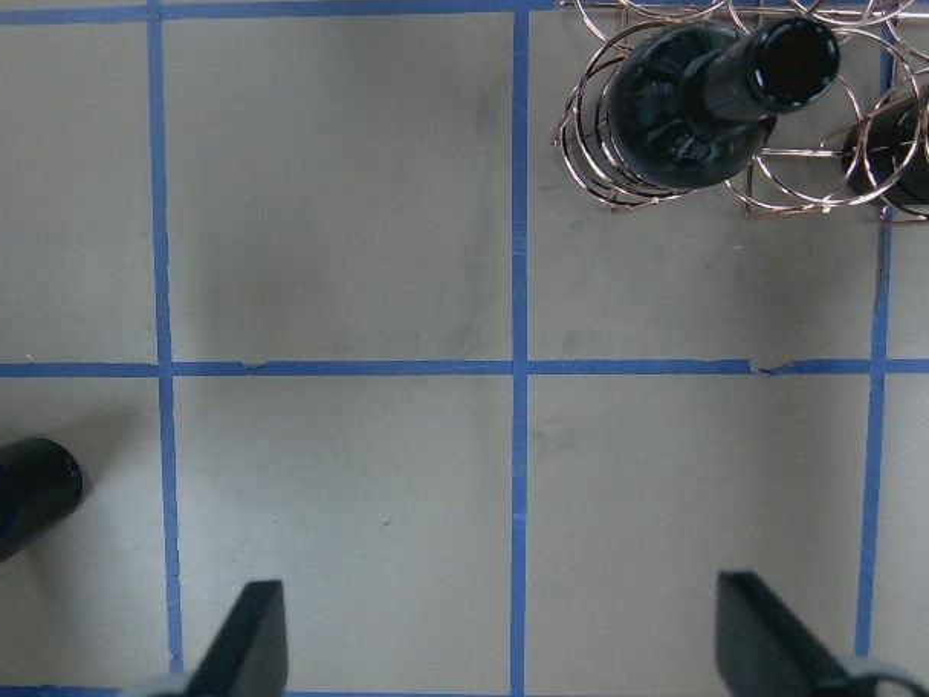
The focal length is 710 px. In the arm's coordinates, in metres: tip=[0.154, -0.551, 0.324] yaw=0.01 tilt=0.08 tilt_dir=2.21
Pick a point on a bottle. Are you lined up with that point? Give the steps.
Bottle: at (700, 94)
Spot straight below the gripper: (485, 402)
Offset right in the picture ≈ 0.080 m
Offset up in the picture ≈ 0.143 m
Picture right, in the arm's axes = (cos(yaw), sin(yaw)) = (cos(0.01), sin(0.01)) = (1.000, 0.010)
Picture up, in the arm's axes = (-sin(yaw), cos(yaw)) = (-0.010, 1.000)
Move = offset right * picture right + offset up * picture up = 0.080 * (1.000, 0.010) + 0.143 * (-0.010, 1.000) = (0.079, 0.144) m
Target = tip + move = (0.154, -0.551) + (0.079, 0.144) = (0.233, -0.407) m
Distance to move = sqrt(0.079^2 + 0.144^2) = 0.164 m
Lined up (within 0.02 m)? 0.164 >= 0.02, so no
